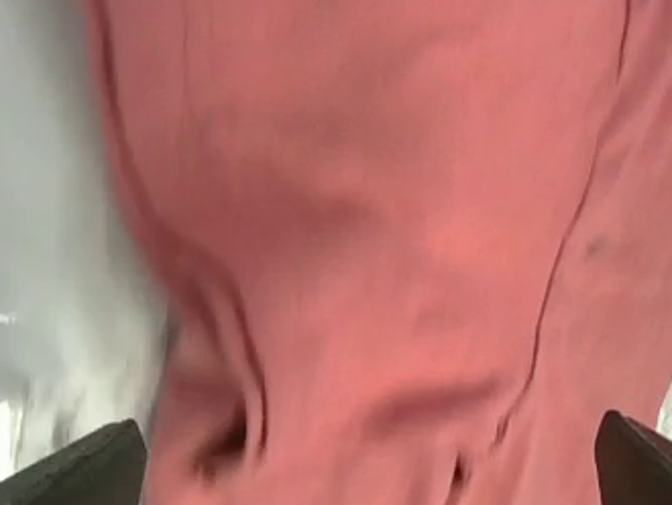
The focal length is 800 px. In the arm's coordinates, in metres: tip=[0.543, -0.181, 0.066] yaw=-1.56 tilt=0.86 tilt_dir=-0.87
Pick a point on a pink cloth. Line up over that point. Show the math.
Pink cloth: at (428, 88)
Spot straight below the gripper: (225, 360)
Gap right in the image ≈ 0.063 m
Gap up in the image ≈ 0.056 m
Image right, in the arm's axes = (cos(yaw), sin(yaw)) = (cos(-1.56), sin(-1.56)) = (0.011, -1.000)
Image up, in the arm's axes = (-sin(yaw), cos(yaw)) = (1.000, 0.011)
Move = gap right · image right + gap up · image up = 0.063 · (0.011, -1.000) + 0.056 · (1.000, 0.011) = (0.057, -0.062) m
New position = tip + move = (0.543, -0.181) + (0.057, -0.062) = (0.600, -0.243) m
Length of the move = √(0.057² + (-0.062)²) = 0.084 m
Lined up before the move (within 0.02 m)? 0.084 ≥ 0.02, so no
